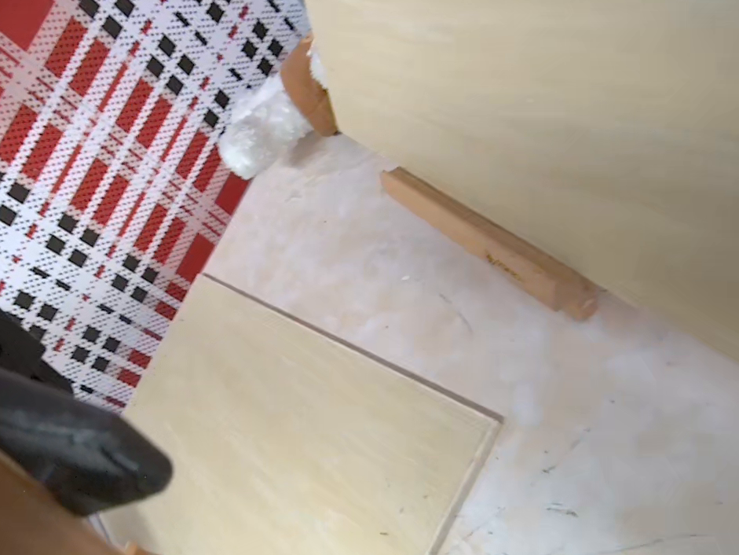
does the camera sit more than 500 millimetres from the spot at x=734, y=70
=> No
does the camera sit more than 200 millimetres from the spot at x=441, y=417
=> Yes
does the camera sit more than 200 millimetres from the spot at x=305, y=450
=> Yes
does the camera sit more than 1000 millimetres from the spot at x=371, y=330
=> No
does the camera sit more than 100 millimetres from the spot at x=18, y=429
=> No
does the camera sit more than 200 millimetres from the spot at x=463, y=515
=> Yes
